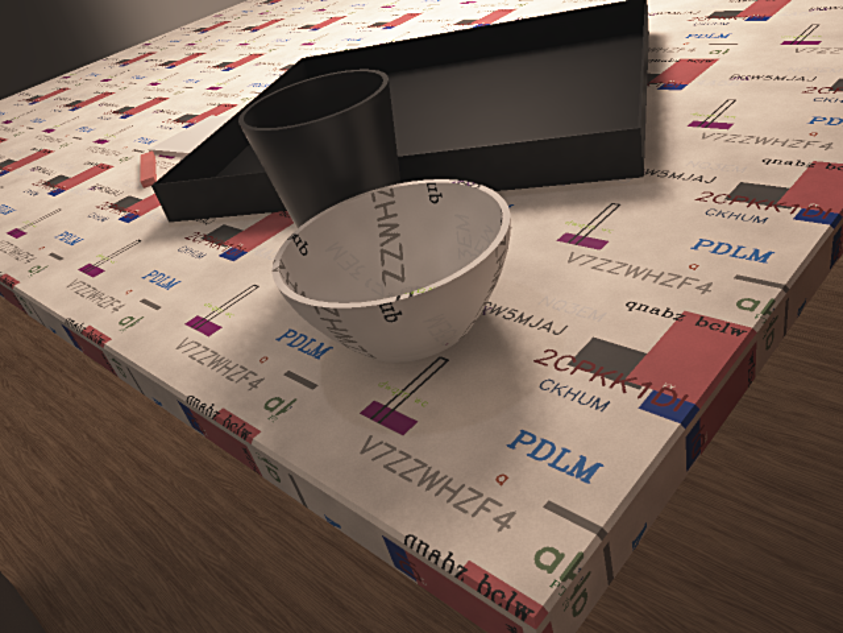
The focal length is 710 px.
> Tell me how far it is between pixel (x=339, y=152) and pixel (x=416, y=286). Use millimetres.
84
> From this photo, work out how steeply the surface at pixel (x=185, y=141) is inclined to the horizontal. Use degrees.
0
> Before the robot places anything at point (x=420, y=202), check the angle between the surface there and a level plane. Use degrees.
74
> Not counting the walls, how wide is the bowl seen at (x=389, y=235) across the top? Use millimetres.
110
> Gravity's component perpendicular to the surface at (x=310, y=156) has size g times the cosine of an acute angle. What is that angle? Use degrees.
82
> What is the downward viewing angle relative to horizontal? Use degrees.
34
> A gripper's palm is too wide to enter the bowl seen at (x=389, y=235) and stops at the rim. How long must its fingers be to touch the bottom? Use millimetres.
49
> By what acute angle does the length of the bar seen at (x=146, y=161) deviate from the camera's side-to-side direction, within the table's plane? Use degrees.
71
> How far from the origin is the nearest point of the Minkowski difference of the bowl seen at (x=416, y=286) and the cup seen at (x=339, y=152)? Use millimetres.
10
